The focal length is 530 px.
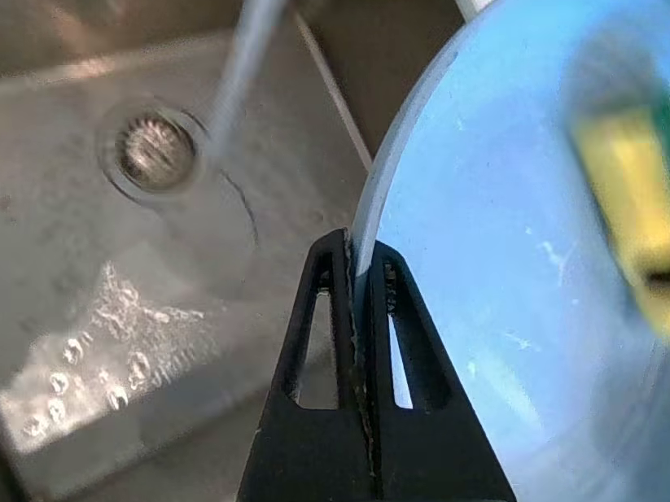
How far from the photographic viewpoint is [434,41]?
1.625 feet

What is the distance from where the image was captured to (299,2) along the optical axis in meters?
0.584

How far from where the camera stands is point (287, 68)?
2.008 feet

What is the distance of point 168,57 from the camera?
553 millimetres

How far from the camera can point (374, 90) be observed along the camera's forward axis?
0.577 meters

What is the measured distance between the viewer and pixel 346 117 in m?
0.623

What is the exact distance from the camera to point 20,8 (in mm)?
391

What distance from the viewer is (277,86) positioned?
0.604 meters

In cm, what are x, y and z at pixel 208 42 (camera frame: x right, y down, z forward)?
(-13.8, -22.5, 57.1)

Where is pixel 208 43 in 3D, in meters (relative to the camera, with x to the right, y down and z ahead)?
(-0.138, -0.224, 0.572)

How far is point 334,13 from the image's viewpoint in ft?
1.894

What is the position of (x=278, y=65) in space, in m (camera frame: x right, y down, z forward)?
(-0.065, -0.211, 0.608)
